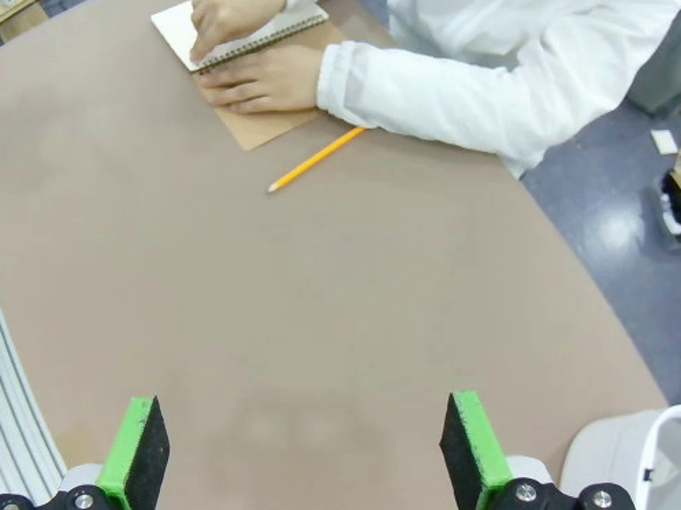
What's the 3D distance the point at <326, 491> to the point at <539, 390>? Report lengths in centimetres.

24.4 cm

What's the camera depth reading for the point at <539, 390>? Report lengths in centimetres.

48.7 cm

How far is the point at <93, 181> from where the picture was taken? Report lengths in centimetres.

52.1 cm

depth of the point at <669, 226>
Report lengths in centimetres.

155.1 cm

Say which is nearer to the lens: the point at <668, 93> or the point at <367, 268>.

the point at <367, 268>

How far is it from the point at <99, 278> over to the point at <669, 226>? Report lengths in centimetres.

181.8 cm

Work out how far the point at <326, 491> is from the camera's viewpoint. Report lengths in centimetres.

43.0 cm

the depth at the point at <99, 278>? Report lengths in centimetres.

48.0 cm

